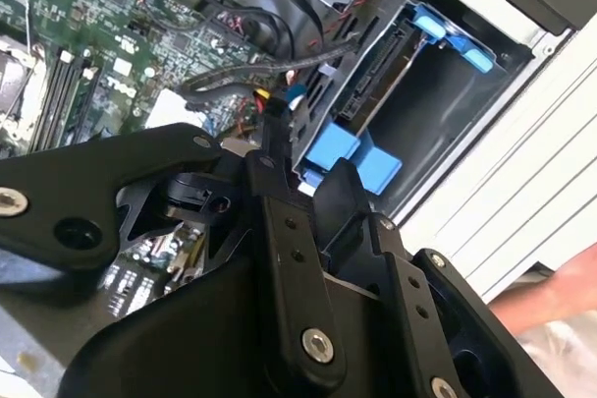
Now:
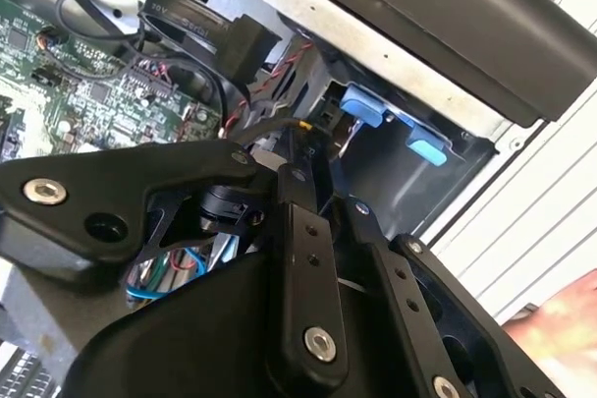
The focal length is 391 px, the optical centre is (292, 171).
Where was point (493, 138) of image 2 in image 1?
[531, 44]
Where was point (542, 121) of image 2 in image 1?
[569, 30]
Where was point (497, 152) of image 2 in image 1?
[533, 57]
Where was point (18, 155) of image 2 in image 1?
[106, 99]
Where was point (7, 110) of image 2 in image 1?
[102, 57]
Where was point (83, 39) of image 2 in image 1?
out of view
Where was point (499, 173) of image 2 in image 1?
[534, 75]
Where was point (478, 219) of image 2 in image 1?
[503, 168]
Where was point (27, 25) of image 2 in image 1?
out of view
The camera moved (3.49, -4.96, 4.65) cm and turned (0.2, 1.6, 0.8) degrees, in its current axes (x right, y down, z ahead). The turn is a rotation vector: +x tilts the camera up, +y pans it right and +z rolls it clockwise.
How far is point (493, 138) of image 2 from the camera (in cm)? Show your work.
Match in image 1: (531, 44)
Lens distortion: small
Without the rotation = (531, 44) rotated by (-0.2, -1.6, -0.8) degrees = (514, 44)
Shift in y = 44 - 138 = -94 px
Pixels from centre = 44 - 171 = -127 px
Depth = (focal length × move down - pixels from centre × move ahead) / shift = (391 × (-4.96) - (-127) × 4.65) / (-94) = (-1939.36 - (-590.55)) / (-94) = -1348.81 / (-94) = 14.3 cm
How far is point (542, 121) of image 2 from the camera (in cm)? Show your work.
Match in image 1: (569, 30)
Lens distortion: small
Without the rotation = (569, 30) rotated by (-0.2, -1.6, -0.8) degrees = (551, 30)
Shift in y = 30 - 121 = -91 px
Pixels from centre = 30 - 171 = -141 px
Depth = (focal length × move down - pixels from centre × move ahead) / shift = (391 × (-4.96) - (-141) × 4.65) / (-91) = (-1939.36 - (-655.65)) / (-91) = -1283.71 / (-91) = 14.1 cm
